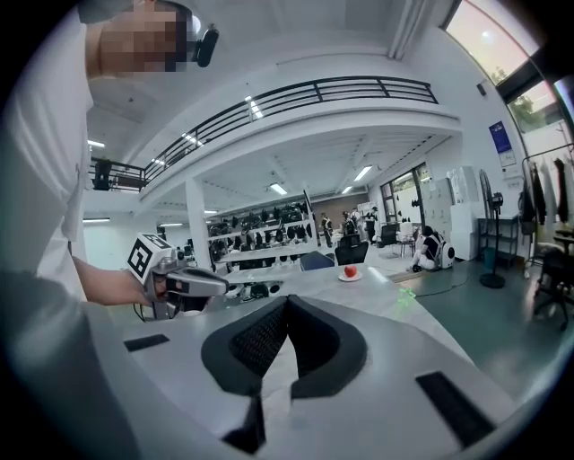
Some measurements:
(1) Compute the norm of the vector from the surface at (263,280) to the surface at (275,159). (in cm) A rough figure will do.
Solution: 247 centimetres
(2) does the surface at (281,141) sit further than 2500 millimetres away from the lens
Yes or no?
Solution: no
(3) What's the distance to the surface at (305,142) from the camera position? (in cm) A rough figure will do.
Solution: 189 centimetres
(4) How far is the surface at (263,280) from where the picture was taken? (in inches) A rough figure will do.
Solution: 88 inches
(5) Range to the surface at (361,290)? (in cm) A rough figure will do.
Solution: 63 centimetres
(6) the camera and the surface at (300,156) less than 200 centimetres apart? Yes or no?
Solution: no
